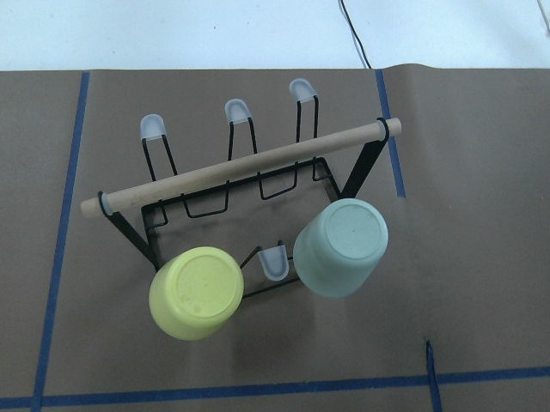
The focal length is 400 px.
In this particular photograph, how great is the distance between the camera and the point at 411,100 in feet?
1.811

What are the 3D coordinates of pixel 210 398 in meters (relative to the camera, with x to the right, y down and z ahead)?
(-0.066, 0.193, 0.405)

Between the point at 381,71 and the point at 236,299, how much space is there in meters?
0.418

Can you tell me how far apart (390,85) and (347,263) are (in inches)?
13.58

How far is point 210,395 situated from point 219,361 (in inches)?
1.29

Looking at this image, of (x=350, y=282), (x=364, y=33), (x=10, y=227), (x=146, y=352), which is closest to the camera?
(x=350, y=282)

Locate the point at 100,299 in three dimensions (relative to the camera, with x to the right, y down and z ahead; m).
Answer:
(-0.188, 0.099, 0.431)

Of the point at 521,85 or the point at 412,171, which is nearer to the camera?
the point at 412,171

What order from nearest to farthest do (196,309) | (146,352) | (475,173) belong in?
(196,309) → (146,352) → (475,173)

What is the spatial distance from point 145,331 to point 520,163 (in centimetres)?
51.0

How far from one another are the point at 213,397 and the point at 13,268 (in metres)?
0.260

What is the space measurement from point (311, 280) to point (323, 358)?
4.66 inches

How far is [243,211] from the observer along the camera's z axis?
0.475 meters

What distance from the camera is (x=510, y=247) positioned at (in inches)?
19.10

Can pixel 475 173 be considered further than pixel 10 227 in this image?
Yes

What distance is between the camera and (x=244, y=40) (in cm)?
70.4

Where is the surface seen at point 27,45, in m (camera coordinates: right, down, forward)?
(-0.418, -0.275, 0.672)

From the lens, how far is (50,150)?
49.0 cm

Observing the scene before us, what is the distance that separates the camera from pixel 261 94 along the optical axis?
53.9cm

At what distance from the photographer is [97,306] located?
428 millimetres

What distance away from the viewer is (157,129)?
33.3 cm

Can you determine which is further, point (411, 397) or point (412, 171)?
point (412, 171)

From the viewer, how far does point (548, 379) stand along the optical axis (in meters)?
0.432
